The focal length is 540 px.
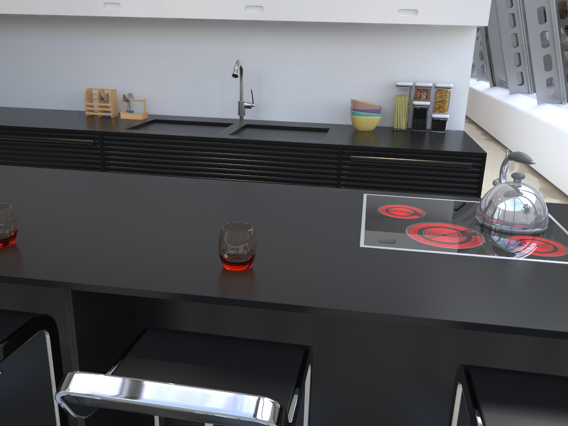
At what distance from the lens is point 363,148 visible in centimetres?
299

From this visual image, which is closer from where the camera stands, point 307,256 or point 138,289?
point 138,289

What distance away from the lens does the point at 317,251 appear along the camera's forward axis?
146 centimetres

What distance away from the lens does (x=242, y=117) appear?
366 cm

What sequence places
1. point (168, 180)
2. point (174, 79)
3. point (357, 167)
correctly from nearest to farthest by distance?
point (168, 180) → point (357, 167) → point (174, 79)

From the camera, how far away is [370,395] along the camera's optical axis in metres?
1.57

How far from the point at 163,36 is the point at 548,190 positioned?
4132 millimetres

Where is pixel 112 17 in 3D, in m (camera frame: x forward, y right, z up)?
(3.70, -1.18, 1.34)

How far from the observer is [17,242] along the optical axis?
4.80 ft

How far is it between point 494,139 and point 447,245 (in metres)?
7.79

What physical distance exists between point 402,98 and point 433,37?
1.49ft

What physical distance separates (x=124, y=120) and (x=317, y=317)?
2579 millimetres

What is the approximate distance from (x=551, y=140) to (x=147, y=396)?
19.4 ft

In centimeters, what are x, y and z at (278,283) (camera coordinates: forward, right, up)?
(126, -1, -17)

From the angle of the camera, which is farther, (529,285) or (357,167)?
(357,167)

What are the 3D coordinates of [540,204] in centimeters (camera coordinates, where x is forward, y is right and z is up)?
(166, 80, 3)

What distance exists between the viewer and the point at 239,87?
3603mm

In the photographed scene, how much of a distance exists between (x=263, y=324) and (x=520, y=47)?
818 cm

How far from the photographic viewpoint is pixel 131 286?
122 centimetres

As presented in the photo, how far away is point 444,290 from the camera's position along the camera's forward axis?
1245 mm

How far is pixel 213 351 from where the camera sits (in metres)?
1.18

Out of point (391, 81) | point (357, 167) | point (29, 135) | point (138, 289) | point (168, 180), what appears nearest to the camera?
point (138, 289)

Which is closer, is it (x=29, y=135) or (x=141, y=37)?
(x=29, y=135)
